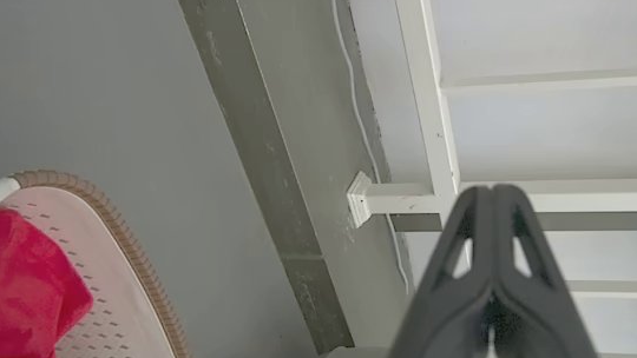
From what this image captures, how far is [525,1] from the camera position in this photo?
3.083 feet

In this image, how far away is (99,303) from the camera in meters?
0.516

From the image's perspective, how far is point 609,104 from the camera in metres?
0.965

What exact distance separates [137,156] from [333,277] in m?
0.366

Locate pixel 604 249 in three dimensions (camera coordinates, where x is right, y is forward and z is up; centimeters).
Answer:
(56.6, 107.1, -14.3)

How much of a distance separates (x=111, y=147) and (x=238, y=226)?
0.234 metres

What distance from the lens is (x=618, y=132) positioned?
99.4 centimetres

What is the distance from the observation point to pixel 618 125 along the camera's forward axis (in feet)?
3.234

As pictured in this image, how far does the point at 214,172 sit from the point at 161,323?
12.20 inches

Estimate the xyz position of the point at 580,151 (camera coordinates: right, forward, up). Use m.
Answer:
(0.501, 1.044, 0.055)

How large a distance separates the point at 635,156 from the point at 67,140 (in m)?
0.916

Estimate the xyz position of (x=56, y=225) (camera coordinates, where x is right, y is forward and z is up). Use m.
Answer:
(-0.183, 0.470, -0.033)

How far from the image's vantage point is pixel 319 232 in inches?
34.69

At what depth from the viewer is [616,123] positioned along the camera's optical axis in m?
0.985

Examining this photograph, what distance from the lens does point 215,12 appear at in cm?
72.8

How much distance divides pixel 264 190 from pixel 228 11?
25.5cm

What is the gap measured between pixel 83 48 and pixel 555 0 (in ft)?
2.320

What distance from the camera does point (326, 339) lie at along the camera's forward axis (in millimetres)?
1000
